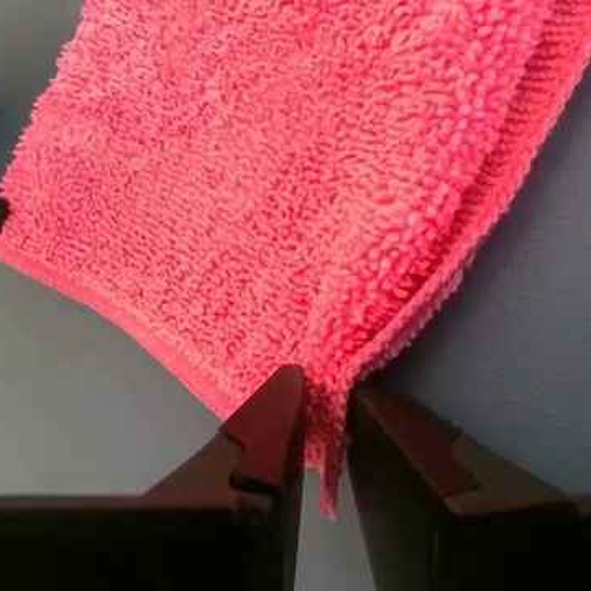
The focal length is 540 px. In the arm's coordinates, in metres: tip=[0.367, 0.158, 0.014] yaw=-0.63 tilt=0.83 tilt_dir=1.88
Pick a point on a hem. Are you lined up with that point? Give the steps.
Hem: pixel (325, 468)
Where the gripper would land if it went straight down: (320, 389)
Offset right in the image ≈ 0.001 m
Offset up in the image ≈ -0.015 m
Image right, in the arm's axes = (cos(yaw), sin(yaw)) = (cos(-0.63), sin(-0.63)) = (0.808, -0.589)
Image up, in the arm's axes = (-sin(yaw), cos(yaw)) = (0.589, 0.808)
Move = offset right × image right + offset up × image up = 0.001 × (0.808, -0.589) + (-0.015) × (0.589, 0.808) = (-0.008, -0.013) m
Target = tip + move = (0.367, 0.158) + (-0.008, -0.013) = (0.359, 0.145) m
Length of the move = √((-0.008)² + (-0.013)²) = 0.015 m
Lined up (within 0.02 m)? 0.015 < 0.02, so yes
